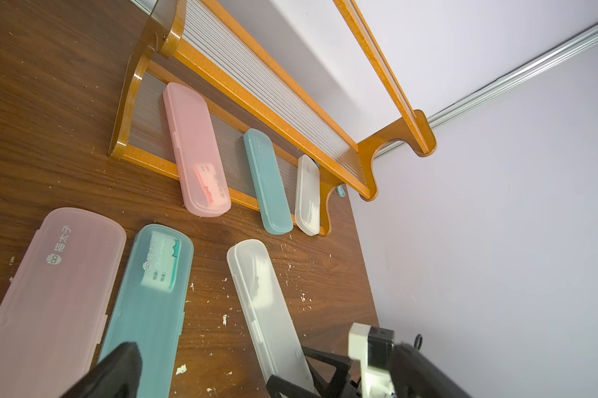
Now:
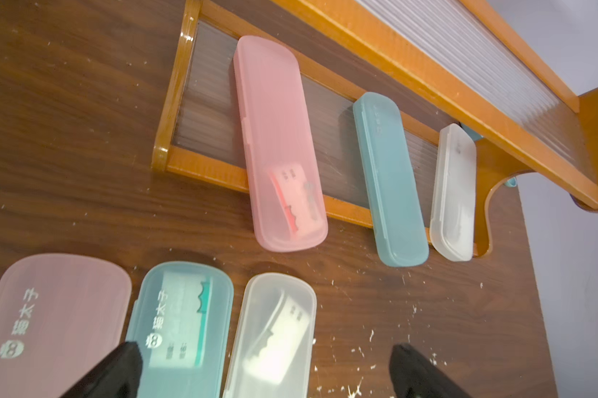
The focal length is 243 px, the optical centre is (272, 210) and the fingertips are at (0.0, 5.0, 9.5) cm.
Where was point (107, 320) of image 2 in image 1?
[112, 250]
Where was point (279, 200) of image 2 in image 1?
[200, 183]
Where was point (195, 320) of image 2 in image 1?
[171, 260]
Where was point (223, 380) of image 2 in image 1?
[182, 300]
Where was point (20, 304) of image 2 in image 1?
[59, 233]
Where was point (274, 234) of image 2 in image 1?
[198, 202]
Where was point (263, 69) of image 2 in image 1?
[185, 104]
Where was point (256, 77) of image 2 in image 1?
[180, 108]
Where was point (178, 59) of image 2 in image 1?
[131, 90]
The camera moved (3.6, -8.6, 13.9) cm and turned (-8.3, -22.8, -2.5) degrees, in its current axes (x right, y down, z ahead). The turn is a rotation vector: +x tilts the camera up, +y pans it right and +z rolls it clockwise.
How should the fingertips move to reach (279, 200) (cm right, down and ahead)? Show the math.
Match in image 1: (200, 183)
Lens distortion: small
Corrected for the turn = (200, 183) rotated by (8.3, 22.8, 2.5) degrees = (300, 147)
Parallax in y = 147 - 200 = -53 px
Pixels from centre = 147 - 210 = -63 px
Depth = (focal length × move down - pixels from centre × move ahead) / parallax = (243 × (-8.6) - (-63) × 13.9) / (-53) = (-2089.8 - (-875.7)) / (-53) = -1214.1 / (-53) = 22.9 cm
Right of the camera = (x - centre x) × depth / focal length = (279 - 272) × 22.9 / 243 = 0.7 cm
Down from the camera = (y - centre y) × depth / focal length = (200 - 210) × 22.9 / 243 = -0.9 cm
From the fingertips = (right, down, depth) - fingertips = (0.7, -0.9, 22.9) - (0.0, 5.0, 9.5) = (0.7, -5.9, 13.4) cm
Would closing now pinch that exact spot? no
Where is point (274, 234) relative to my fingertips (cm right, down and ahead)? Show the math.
Match in image 1: (198, 202)
Lens distortion: small
Corrected for the turn = (198, 202) rotated by (8.3, 22.8, 2.5) degrees = (298, 166)
Parallax in y = 166 - 234 = -68 px
Pixels from centre = 166 - 210 = -44 px
Depth = (focal length × move down - pixels from centre × move ahead) / parallax = (243 × (-8.6) - (-44) × 13.9) / (-68) = (-2089.8 - (-611.6)) / (-68) = -1478.2 / (-68) = 21.7 cm
Right of the camera ≈ 0.2 cm
Down from the camera ≈ 2.0 cm
From the fingertips = (right, down, depth) - fingertips = (0.2, 2.0, 21.7) - (0.0, 5.0, 9.5) = (0.2, -3.0, 12.2) cm
Would closing now pinch that exact spot? no
